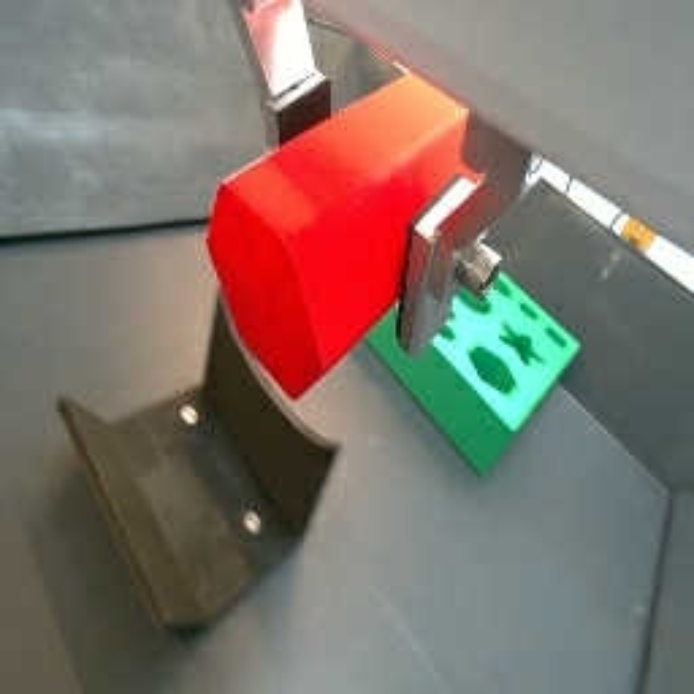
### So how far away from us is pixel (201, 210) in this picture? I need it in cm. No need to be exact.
46

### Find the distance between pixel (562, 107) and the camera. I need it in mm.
63

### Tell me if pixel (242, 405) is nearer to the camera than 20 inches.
Yes.

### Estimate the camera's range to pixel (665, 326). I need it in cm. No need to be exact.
48

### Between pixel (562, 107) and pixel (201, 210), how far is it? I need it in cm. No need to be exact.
45

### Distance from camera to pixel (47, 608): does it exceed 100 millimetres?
Yes.

